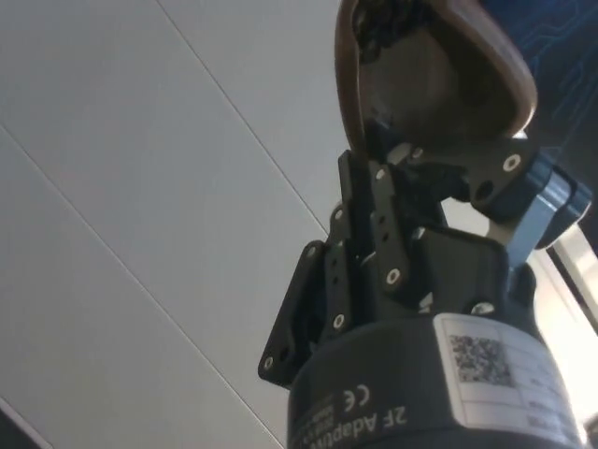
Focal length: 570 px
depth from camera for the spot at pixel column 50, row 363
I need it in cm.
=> 130.7 centimeters
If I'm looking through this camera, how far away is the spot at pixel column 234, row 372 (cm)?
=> 133.0 centimeters
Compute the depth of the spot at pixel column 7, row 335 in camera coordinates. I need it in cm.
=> 128.0 centimeters
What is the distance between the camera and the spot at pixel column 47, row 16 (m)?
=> 1.111 meters
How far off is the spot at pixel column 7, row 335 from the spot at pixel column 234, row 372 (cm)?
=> 51.4 centimeters
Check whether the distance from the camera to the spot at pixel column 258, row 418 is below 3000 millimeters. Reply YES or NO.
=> YES
